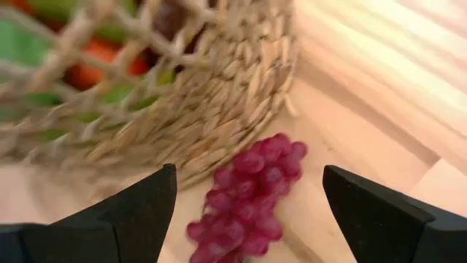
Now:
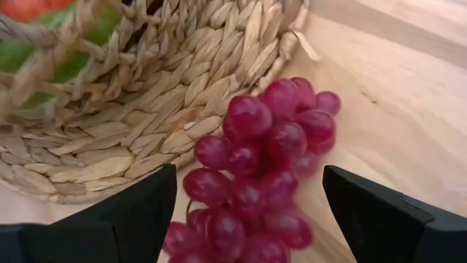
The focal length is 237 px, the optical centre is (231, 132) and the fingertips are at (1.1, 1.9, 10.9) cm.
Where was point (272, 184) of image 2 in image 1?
[260, 203]
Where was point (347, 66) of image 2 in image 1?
[315, 121]
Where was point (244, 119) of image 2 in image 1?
[248, 164]
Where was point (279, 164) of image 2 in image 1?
[266, 191]
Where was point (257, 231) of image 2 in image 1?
[251, 231]
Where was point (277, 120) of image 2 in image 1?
[268, 164]
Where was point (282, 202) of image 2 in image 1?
[266, 214]
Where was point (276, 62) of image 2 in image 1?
[268, 113]
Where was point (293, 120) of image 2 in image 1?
[277, 164]
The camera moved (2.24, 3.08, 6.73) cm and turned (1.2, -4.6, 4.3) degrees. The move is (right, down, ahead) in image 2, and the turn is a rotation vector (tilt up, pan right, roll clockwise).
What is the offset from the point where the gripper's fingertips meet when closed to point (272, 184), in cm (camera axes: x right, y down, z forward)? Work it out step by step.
In image 1: (260, 203)
Lens distortion: small
Corrected for the turn = (260, 203) rotated by (-1.2, 4.6, -4.3) degrees = (285, 206)
Shift in y = 206 − 184 = 22 px
Pixels from centre = 206 − 132 = 74 px
Depth = (focal length × move down − pixels from centre × move ahead) / shift = (237 × 3.08 − 74 × 6.73) / 22 = (729.96 − 498.02) / 22 = 231.94 / 22 = 10.5 cm
Right of the camera = (x − centre x) × depth / focal length = (272 − 231) × 10.5 / 237 = 1.8 cm
Down from the camera = (y − centre y) × depth / focal length = (184 − 132) × 10.5 / 237 = 2.3 cm
Offset = (right, down, depth) − fingertips = (1.8, 2.3, 10.5) − (1.1, 1.9, 10.9) = (0.7, 0.4, -0.4) cm
Would the fingertips close on that exact spot? yes
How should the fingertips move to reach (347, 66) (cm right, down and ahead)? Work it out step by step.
In image 1: (315, 121)
Lens distortion: small
Corrected for the turn = (315, 121) rotated by (-1.2, 4.6, -4.3) degrees = (336, 119)
Shift in y = 119 − 66 = 53 px
Pixels from centre = 119 − 132 = -13 px
Depth = (focal length × move down − pixels from centre × move ahead) / shift = (237 × 3.08 − (-13) × 6.73) / 53 = (729.96 − (-87.49)) / 53 = 817.45 / 53 = 15.4 cm
Right of the camera = (x − centre x) × depth / focal length = (347 − 231) × 15.4 / 237 = 7.5 cm
Down from the camera = (y − centre y) × depth / focal length = (66 − 132) × 15.4 / 237 = -4.3 cm
Offset = (right, down, depth) − fingertips = (7.5, -4.3, 15.4) − (1.1, 1.9, 10.9) = (6.4, -6.2, 4.5) cm
Would the fingertips close on that exact spot? no
